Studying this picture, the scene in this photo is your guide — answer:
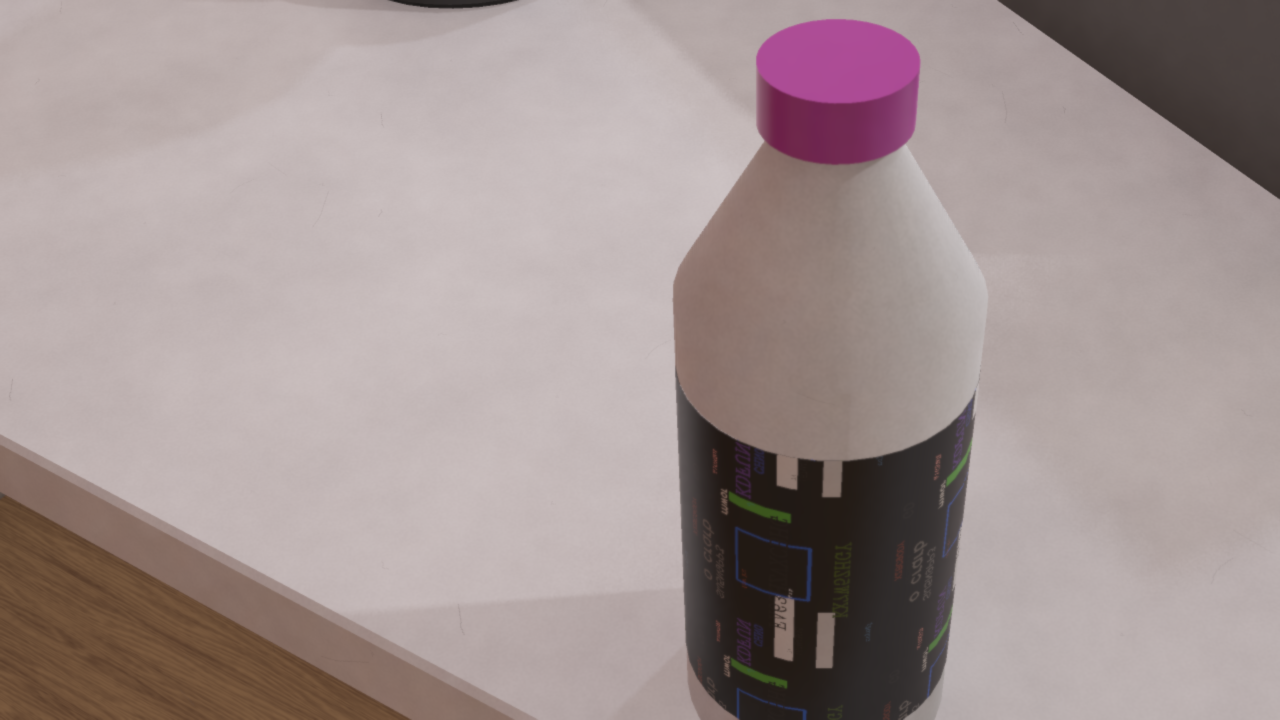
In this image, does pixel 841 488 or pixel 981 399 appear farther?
pixel 981 399

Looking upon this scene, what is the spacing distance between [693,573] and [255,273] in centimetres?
24.1

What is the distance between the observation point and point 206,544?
18.27 inches

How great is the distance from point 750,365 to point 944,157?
295 mm

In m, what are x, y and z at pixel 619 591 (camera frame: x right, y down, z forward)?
(-0.005, 0.062, 0.444)

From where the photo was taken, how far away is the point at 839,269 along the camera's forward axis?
1.022 feet

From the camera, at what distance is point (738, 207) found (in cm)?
32.2

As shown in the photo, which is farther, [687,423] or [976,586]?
[976,586]

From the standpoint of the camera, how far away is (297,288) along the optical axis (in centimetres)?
55.1

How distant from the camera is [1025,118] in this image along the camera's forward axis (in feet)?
1.998

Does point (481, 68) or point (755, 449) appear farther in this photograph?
point (481, 68)

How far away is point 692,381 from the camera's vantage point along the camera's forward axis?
338 mm

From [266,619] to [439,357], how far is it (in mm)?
101

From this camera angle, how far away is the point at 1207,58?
0.574 meters

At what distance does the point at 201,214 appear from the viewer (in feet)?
1.921

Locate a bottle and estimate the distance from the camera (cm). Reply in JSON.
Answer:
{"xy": [825, 399], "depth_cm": 31.8}

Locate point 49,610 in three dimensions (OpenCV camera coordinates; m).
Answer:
(-0.573, 0.243, 1.621)

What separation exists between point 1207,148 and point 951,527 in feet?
0.943
